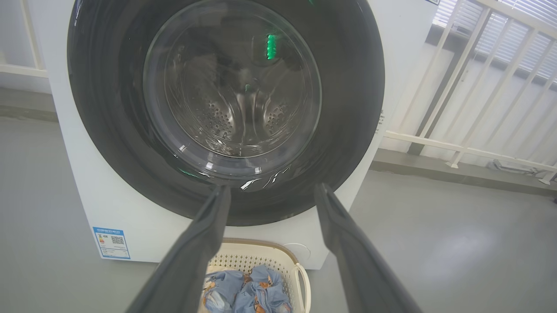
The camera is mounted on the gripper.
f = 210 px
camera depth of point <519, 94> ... 1285 millimeters
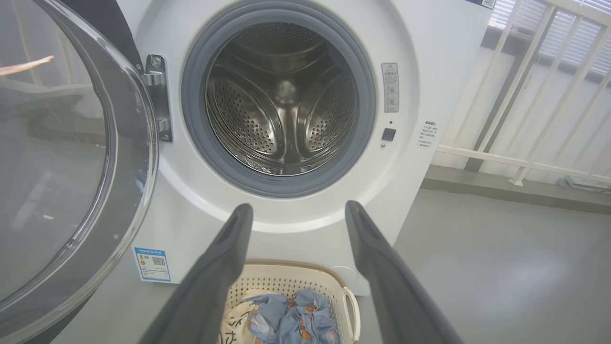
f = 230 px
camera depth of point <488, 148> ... 1435 millimeters
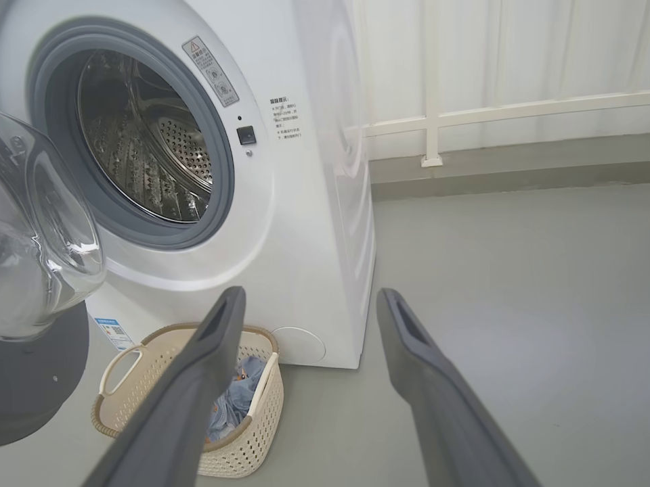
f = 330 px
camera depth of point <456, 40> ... 1143 millimeters
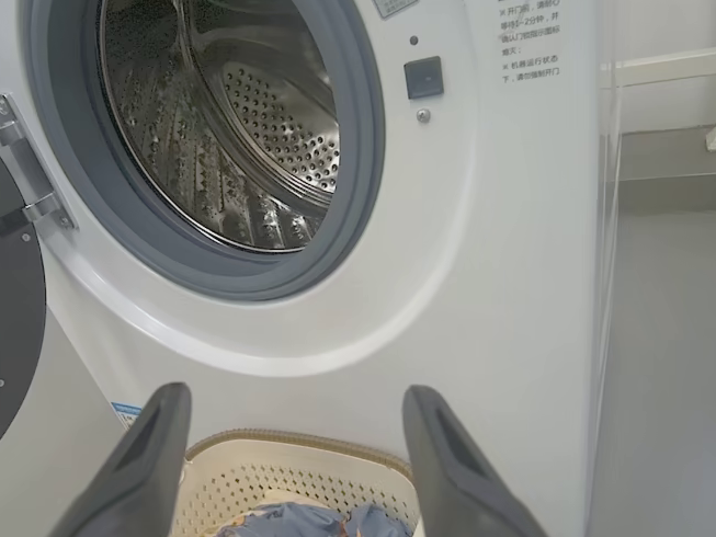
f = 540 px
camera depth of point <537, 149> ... 344 millimeters
